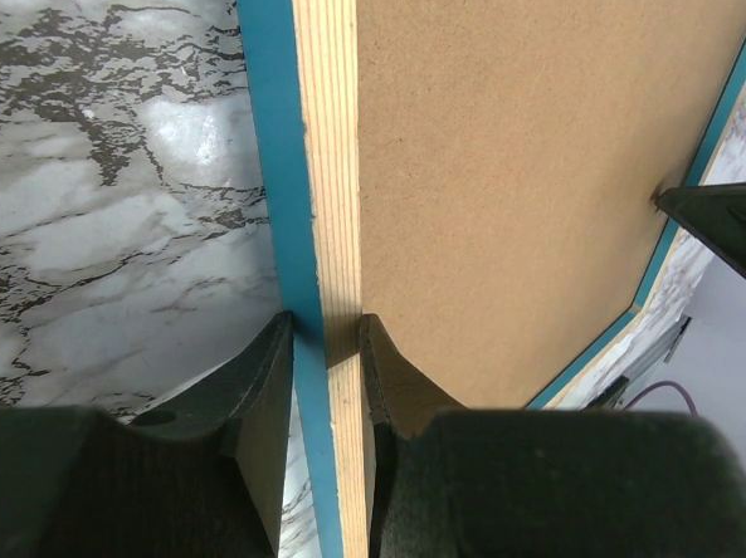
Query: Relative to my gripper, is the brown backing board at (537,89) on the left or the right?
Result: right
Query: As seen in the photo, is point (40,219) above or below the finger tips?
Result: above
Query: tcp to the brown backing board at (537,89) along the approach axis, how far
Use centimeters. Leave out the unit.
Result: 8.0
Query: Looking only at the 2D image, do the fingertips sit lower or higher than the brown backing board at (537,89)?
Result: lower
